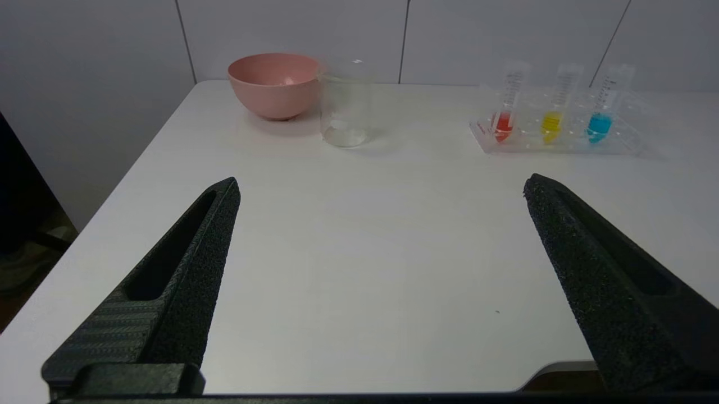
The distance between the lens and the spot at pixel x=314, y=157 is 19.9 inches.
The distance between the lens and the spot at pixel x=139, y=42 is 25.8 inches.
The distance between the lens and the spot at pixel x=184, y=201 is 16.8 inches.
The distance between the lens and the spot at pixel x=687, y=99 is 27.3 inches.
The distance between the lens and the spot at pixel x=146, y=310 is 2.8 inches.
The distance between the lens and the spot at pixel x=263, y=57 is 23.9 inches.
